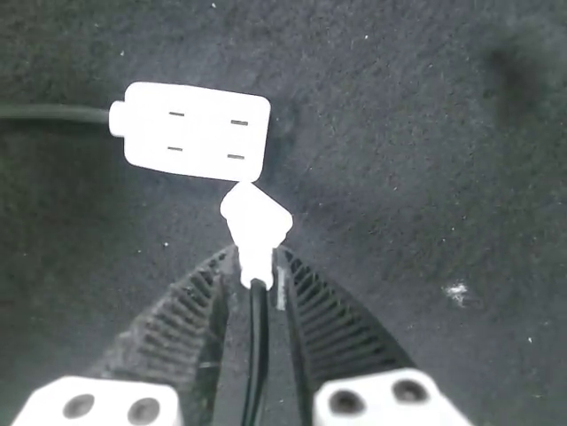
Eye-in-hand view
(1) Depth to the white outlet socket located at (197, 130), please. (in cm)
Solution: ~14.2 centimeters
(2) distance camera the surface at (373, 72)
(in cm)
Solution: ~15.6 centimeters
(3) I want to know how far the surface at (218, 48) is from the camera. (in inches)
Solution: ~6.0 inches
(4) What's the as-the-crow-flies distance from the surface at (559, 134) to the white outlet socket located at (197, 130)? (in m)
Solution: ~0.146 meters
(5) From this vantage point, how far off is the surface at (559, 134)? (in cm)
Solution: ~16.5 centimeters
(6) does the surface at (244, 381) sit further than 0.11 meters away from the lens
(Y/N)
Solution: Y
